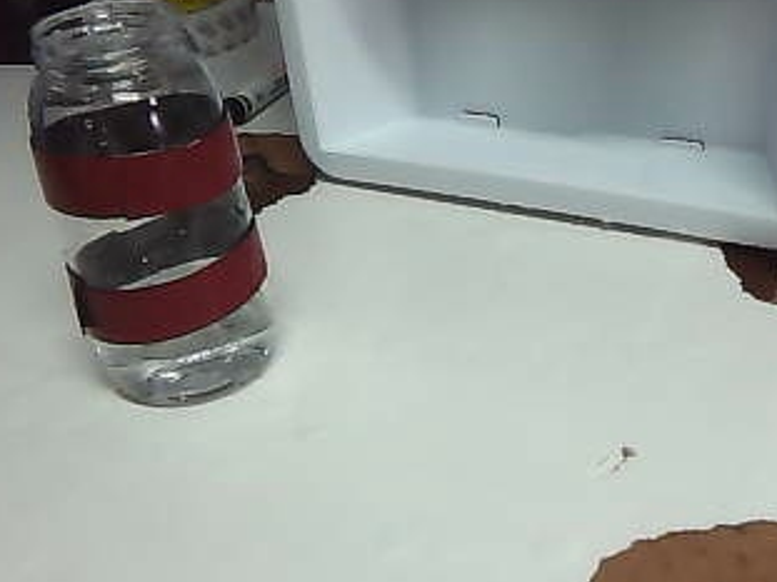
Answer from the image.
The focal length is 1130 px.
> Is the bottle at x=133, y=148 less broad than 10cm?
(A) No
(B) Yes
(B)
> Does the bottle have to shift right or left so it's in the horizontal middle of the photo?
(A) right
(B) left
(A)
